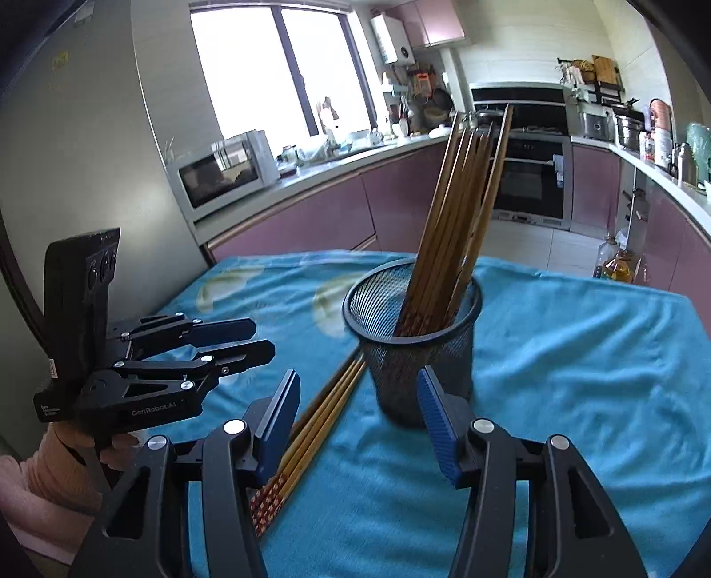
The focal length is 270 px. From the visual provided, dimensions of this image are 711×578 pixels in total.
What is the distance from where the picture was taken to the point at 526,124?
1.620 meters

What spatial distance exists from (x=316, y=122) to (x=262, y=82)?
519 millimetres

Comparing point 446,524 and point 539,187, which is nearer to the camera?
point 446,524

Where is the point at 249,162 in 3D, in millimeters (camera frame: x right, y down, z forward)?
(-411, -552, 877)

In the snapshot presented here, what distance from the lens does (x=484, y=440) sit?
0.068 meters

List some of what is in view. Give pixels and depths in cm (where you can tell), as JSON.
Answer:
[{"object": "microwave", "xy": [222, 169], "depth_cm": 83.1}, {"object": "black mesh cup", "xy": [413, 343]}]

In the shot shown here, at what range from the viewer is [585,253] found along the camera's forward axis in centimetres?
142.0

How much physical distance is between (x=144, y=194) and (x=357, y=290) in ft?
2.038

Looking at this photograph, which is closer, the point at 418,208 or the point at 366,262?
the point at 366,262

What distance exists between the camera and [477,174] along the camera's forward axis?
0.518 ft

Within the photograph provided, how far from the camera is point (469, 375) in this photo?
0.615 ft

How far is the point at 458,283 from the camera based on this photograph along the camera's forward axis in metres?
0.169

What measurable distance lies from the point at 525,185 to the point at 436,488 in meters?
2.354

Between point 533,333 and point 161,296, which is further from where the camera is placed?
point 161,296

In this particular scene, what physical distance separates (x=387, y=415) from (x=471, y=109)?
9.476ft

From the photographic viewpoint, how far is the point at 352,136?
1.665 metres

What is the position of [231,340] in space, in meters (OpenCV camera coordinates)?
(-0.103, 0.027, 0.208)

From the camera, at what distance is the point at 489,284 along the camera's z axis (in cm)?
30.2
